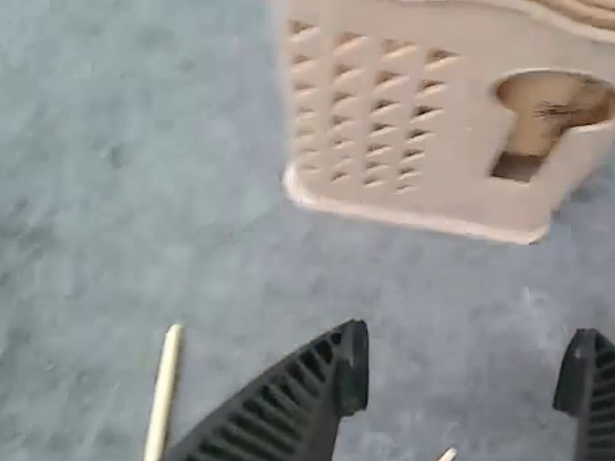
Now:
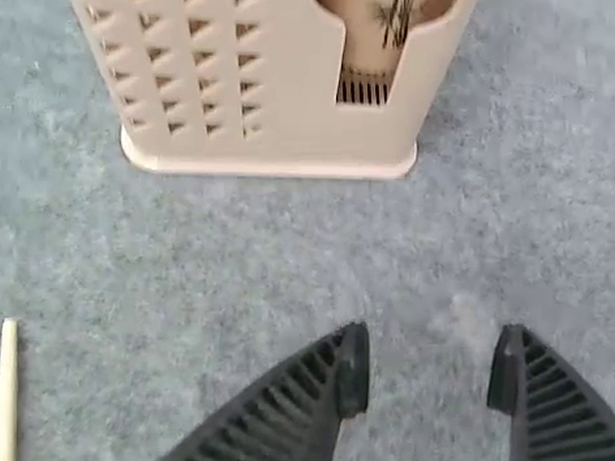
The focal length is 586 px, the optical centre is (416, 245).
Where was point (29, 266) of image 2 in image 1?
[195, 282]
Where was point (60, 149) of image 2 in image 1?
[233, 176]
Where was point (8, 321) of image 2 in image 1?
[173, 326]
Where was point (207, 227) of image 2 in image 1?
[344, 265]
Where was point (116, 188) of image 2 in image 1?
[274, 221]
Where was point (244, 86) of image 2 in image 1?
[408, 153]
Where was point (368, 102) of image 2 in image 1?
[517, 178]
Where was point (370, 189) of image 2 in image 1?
[499, 250]
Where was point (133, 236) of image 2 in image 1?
[280, 267]
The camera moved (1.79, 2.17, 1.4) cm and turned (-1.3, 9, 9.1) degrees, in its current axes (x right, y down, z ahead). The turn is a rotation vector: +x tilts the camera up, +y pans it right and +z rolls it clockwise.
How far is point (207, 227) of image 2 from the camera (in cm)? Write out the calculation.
Same point in image 1: (344, 265)
Lens distortion: small
With the camera's turn undone = (344, 265) rotated by (1.3, -9, -9.1) degrees = (252, 271)
Disparity in x = 252 − 207 = 45 px
Pixels from centre = 252 − 416 = -164 px
Depth = (focal length × move right − pixels from centre × move ahead) ÷ disparity = (586 × 1.79 − (-164) × 1.4) ÷ 45 = (1048.94 − (-229.6)) ÷ 45 = 1278.54 ÷ 45 = 28.4 cm
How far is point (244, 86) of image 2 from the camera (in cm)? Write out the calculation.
Same point in image 1: (408, 153)
Lens distortion: small
With the camera's turn undone = (408, 153) rotated by (1.3, -9, -9.1) degrees = (299, 148)
Disparity in y = 148 − 86 = 62 px
Pixels from centre = 148 − 245 = -97 px
Depth = (focal length × move down − pixels from centre × move ahead) ÷ disparity = (586 × 2.17 − (-97) × 1.4) ÷ 62 = (1271.62 − (-135.8)) ÷ 62 = 1407.42 ÷ 62 = 22.7 cm
